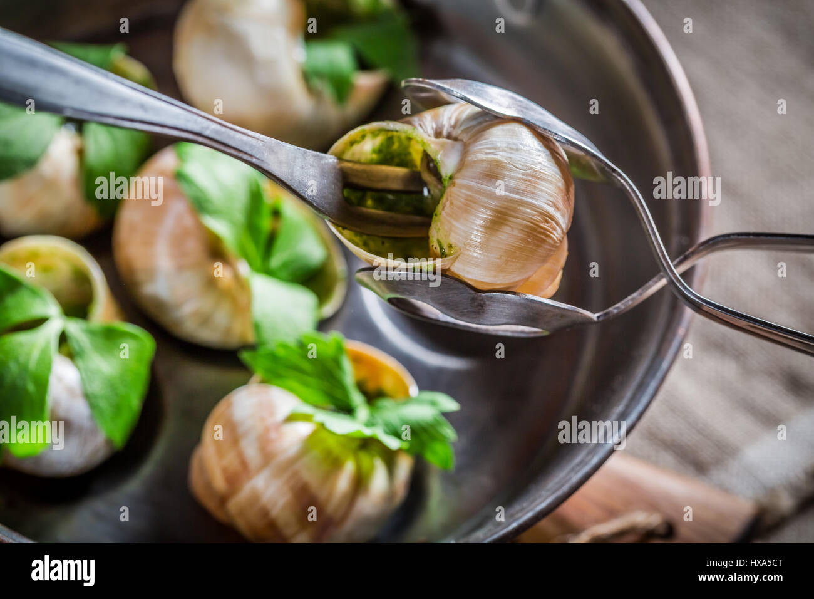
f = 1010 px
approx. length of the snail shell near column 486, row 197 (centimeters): 4
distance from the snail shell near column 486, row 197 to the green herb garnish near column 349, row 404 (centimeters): 7
